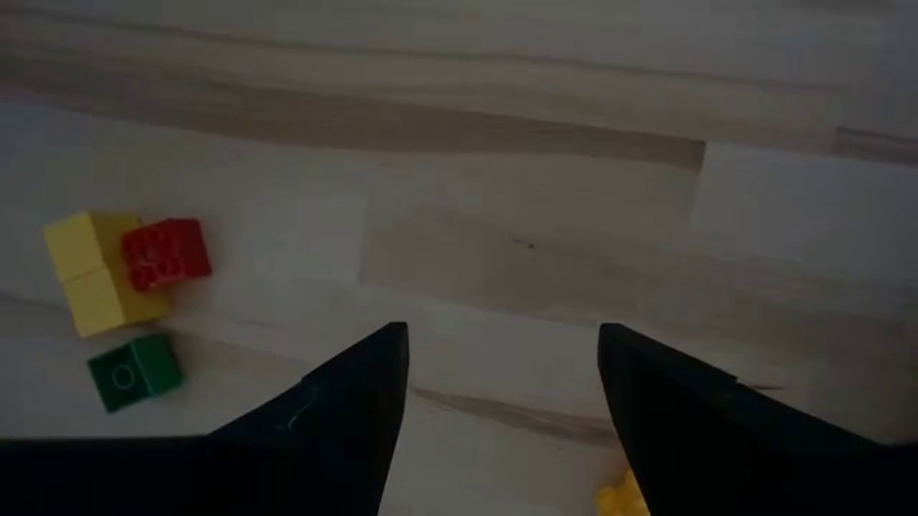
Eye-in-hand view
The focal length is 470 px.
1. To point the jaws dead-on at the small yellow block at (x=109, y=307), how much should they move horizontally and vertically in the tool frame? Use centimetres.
In the tool frame, pointing the fingers straight at the small yellow block at (x=109, y=307) calls for a shift of 18.9 cm to the left and 4.8 cm down.
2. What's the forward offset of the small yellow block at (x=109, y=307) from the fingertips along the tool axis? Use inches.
4.4 in in the pointing direction.
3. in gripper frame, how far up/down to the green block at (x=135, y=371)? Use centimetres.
The TCP, moving up or down in the gripper's frame to center on the green block at (x=135, y=371), needs to go 8.4 cm down.
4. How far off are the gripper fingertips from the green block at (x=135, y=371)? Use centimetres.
Distance is 22.9 cm.
